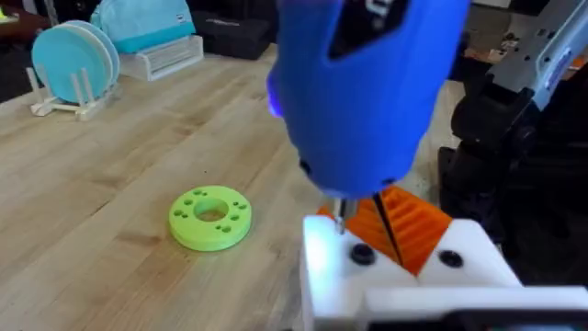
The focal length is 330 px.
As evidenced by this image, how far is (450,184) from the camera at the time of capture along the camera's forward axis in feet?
1.53

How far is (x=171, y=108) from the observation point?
23.28 inches

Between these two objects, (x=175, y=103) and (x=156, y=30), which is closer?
(x=175, y=103)

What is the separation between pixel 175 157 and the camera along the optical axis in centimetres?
47.3

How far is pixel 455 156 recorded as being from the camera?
463mm

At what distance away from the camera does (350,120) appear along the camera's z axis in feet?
0.27

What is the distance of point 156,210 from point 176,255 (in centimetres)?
7.3

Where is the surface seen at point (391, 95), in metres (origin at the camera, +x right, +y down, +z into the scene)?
(0.024, -0.017, 0.079)

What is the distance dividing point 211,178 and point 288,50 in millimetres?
378

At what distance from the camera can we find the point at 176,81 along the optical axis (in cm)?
68.5

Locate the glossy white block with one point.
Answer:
(403, 275)

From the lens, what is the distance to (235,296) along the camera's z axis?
1.011ft

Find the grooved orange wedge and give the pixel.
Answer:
[410, 225]

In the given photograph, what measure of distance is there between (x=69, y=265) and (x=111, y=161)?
0.17 m

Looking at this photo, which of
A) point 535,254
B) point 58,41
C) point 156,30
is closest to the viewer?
point 58,41

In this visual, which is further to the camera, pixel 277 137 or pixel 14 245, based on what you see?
pixel 277 137

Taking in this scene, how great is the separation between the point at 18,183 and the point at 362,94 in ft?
1.54

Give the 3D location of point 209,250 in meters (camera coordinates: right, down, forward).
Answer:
(-0.083, 0.084, 0.342)

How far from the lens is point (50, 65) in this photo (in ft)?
1.73
